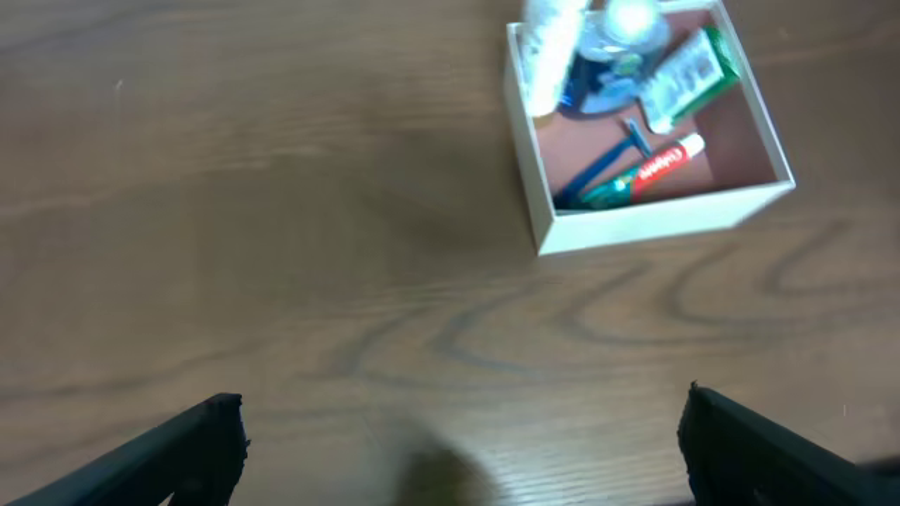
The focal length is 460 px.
end-effector offset to the bottle at (544, 33): Right 7.0 centimetres, up 7.1 centimetres, forward 31.5 centimetres
fingertips to the toothpaste tube at (620, 190): 38.1 centimetres
